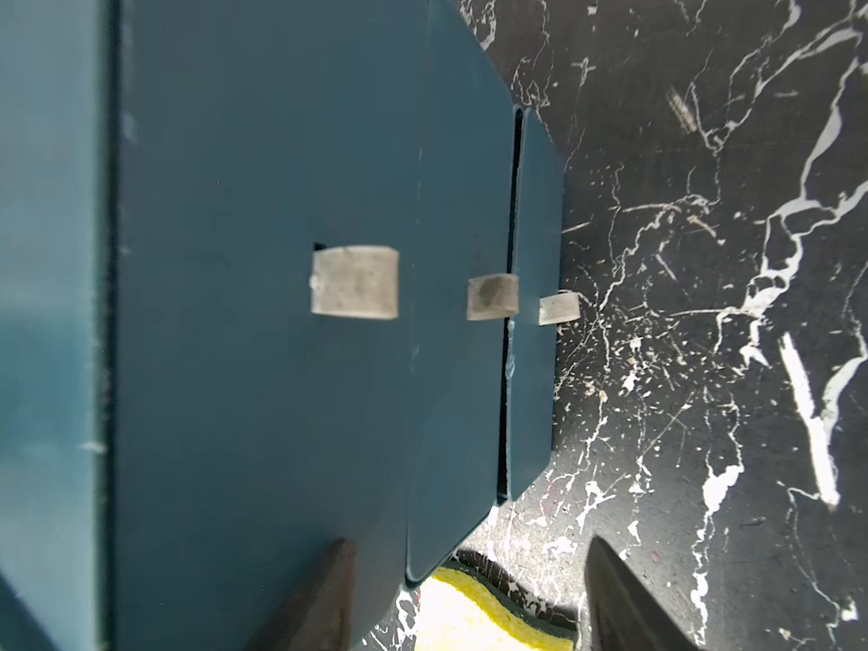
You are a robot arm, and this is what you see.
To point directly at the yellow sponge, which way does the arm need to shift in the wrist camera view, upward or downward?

down

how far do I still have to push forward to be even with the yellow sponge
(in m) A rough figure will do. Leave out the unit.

0.08

